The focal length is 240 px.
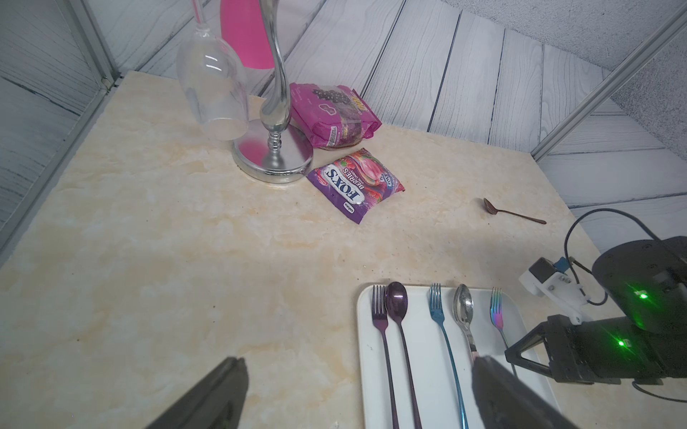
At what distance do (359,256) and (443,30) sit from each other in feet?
1.743

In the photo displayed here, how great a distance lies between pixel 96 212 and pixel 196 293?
0.557 ft

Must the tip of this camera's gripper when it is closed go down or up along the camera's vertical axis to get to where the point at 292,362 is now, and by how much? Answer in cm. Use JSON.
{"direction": "down", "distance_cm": 10.7}

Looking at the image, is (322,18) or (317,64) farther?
(317,64)

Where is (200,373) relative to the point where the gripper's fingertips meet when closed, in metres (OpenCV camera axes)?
(-0.159, 0.102, 0.163)

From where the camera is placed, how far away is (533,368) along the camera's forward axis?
316mm

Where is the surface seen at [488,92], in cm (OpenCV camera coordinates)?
(39.1, -34.1, 67.1)

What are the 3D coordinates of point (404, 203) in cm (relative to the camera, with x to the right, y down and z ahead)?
(11.5, -3.5, 48.8)

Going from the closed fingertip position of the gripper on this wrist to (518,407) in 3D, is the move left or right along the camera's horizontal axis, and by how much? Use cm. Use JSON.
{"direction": "right", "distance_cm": 4.6}

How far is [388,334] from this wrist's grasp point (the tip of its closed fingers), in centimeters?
26.9

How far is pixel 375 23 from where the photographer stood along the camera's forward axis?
51.5cm

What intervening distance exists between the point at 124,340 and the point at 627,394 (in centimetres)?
75.1

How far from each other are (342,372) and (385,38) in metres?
0.616

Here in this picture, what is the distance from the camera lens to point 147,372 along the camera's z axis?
246 mm

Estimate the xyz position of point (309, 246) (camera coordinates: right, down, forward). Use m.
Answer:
(-0.061, 0.035, 0.374)

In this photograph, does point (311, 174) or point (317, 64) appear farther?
point (317, 64)

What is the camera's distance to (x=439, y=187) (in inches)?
21.68

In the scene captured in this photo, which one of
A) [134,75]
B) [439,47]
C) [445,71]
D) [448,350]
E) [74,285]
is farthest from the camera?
[445,71]

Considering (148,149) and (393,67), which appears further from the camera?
(393,67)

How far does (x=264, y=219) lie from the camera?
376mm

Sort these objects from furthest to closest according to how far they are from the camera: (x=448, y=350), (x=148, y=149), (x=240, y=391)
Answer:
(x=148, y=149) > (x=448, y=350) > (x=240, y=391)

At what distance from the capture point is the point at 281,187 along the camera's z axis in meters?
0.417

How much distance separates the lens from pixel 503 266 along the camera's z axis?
47.9 centimetres

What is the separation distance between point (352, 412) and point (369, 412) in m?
0.019

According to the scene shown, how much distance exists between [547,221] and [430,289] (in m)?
0.446

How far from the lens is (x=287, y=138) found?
1.485 ft

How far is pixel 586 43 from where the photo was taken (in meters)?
0.617
